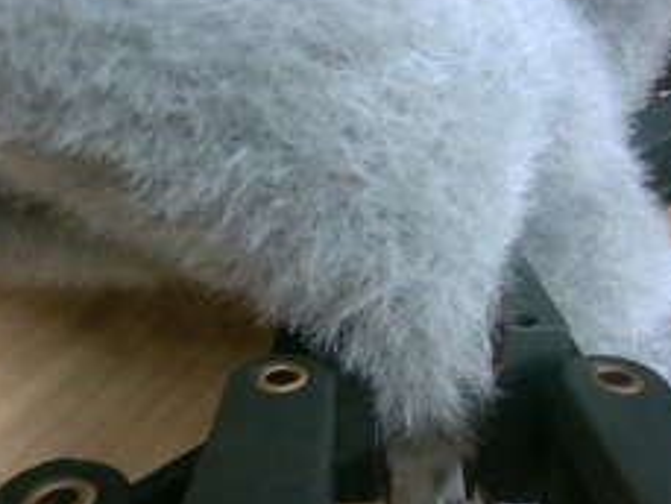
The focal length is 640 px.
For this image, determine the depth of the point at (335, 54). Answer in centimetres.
about 8.4 cm
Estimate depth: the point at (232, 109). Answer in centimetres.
about 8.2 cm
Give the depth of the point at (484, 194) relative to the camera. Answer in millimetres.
about 87 mm
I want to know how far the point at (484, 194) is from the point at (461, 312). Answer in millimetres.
about 17 mm
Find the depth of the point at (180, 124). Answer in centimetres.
about 8.1 cm
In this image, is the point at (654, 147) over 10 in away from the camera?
nope
